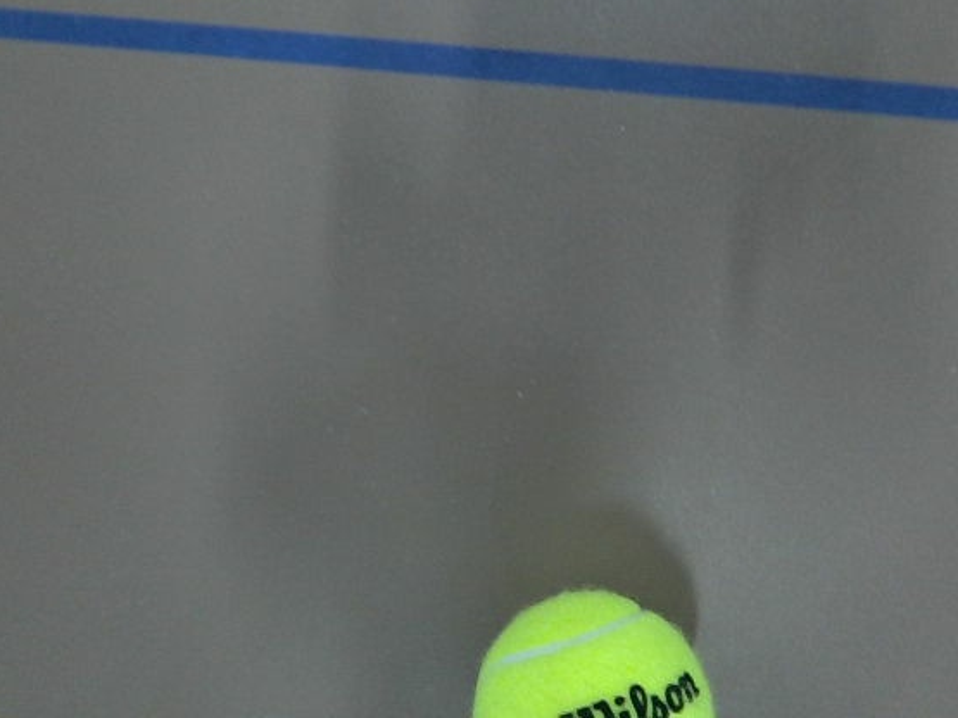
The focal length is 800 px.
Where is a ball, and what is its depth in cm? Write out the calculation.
Location: (587, 653)
Edge pixels: (487, 653), (694, 653)
Apparent size = 694 − 487 = 207 px
Actual size ≈ 5.8 cm
Distance = focal length × actual size / apparent size = 800 × 5.8 / 207 = 22.4 cm
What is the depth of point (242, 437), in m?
0.271
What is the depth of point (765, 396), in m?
0.256
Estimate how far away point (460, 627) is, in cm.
27.1
